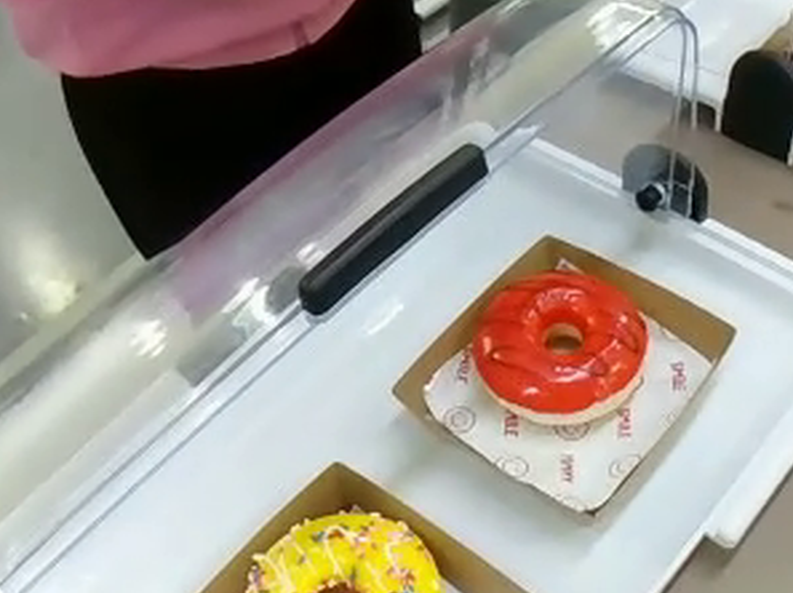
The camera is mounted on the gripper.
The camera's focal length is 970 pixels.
Passing an item from the spot of the red-iced donut located at <562, 337> to the spot of the yellow donut located at <372, 556>, which image direction does it move: left or right?
(A) left
(B) right
=> A
Which half of the photo should I crop off to keep the red-iced donut located at <562, 337>, right or left?
(A) left
(B) right
=> A
Would the red-iced donut located at <562, 337> have a bigger row number than the yellow donut located at <372, 556> in an image array where row 0 is the top?
(A) yes
(B) no
=> B
With y measured downward from the top of the image, whose center has the higher y number, the yellow donut located at <372, 556> or the red-iced donut located at <562, 337>?
(A) the yellow donut
(B) the red-iced donut
=> A
